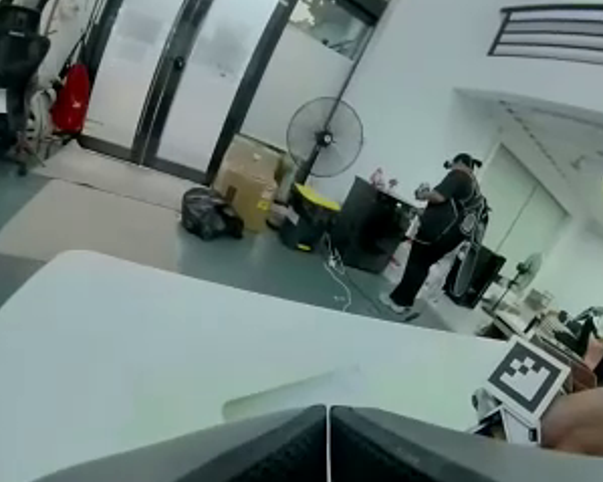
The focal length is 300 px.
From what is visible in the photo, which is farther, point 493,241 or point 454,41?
point 493,241

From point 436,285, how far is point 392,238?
4.255ft

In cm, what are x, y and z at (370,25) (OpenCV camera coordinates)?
(73.2, -244.5, 300.0)

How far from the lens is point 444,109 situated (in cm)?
338.8

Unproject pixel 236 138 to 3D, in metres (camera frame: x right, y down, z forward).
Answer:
(-0.649, -1.032, 2.968)

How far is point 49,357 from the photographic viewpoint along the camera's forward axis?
0.770 ft

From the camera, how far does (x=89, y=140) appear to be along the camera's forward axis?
9.043ft

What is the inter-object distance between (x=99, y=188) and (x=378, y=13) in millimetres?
3299

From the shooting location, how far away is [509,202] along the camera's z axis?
14.892 ft

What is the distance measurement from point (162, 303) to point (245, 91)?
3136mm

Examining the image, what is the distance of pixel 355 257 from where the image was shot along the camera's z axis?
3137 millimetres

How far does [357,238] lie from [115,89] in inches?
112.64

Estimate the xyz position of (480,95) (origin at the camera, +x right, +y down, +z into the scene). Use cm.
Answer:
(210.7, -177.3, 311.9)

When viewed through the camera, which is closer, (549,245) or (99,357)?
(99,357)

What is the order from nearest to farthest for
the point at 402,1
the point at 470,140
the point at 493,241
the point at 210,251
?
1. the point at 210,251
2. the point at 402,1
3. the point at 470,140
4. the point at 493,241

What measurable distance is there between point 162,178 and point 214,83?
110.0 cm

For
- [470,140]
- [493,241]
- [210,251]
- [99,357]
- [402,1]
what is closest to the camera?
[99,357]

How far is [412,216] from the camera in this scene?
3.095 m

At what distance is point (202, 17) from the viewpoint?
8.423 feet

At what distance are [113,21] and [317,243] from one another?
116.29 inches

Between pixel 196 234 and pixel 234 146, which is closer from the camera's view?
pixel 196 234

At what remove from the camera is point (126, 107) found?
2.749m

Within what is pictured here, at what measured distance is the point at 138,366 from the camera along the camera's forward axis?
28.0 cm
